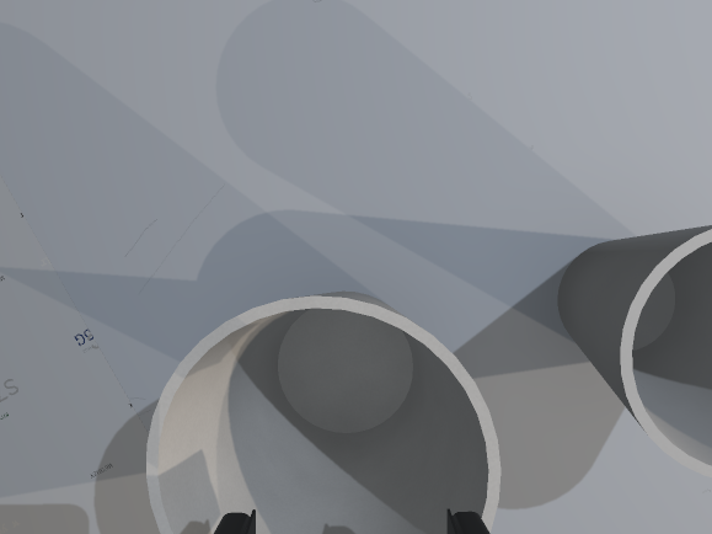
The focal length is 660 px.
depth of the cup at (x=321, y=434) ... 27.0 cm
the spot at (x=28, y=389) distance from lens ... 28.2 cm
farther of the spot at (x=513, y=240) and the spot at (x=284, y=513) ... The spot at (x=513, y=240)
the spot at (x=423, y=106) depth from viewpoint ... 26.6 cm
